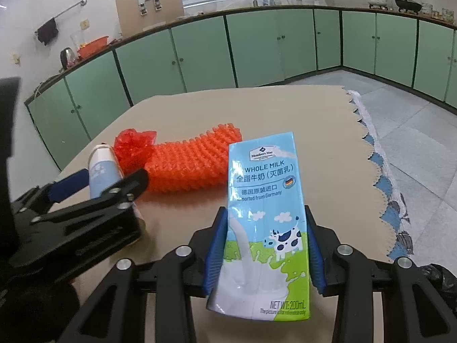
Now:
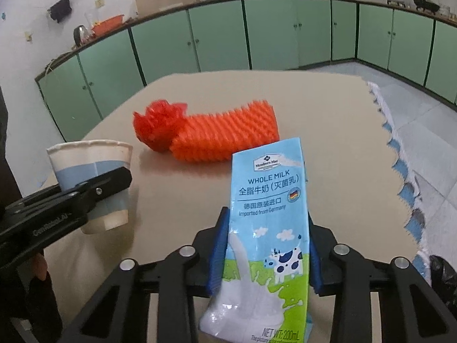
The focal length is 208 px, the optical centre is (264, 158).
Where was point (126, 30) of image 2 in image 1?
[110, 52]
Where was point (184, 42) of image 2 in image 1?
[168, 61]
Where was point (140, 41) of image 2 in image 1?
[124, 62]
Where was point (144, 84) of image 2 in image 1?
[131, 105]
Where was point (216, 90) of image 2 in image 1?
[191, 112]
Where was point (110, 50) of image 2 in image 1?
[96, 73]
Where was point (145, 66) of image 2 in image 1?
[130, 87]
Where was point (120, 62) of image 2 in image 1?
[106, 84]
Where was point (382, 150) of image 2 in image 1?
[362, 167]
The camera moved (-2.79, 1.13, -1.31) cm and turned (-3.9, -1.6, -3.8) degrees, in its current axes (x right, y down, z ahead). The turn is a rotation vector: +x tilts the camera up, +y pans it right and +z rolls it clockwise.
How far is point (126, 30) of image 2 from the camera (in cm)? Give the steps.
Same point in image 1: (110, 52)
Lens distortion: too large to triangulate
Depth ≈ 99.5 cm
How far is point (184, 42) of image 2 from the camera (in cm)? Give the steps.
Same point in image 1: (168, 61)
Lens distortion: too large to triangulate
Depth ≈ 127.6 cm
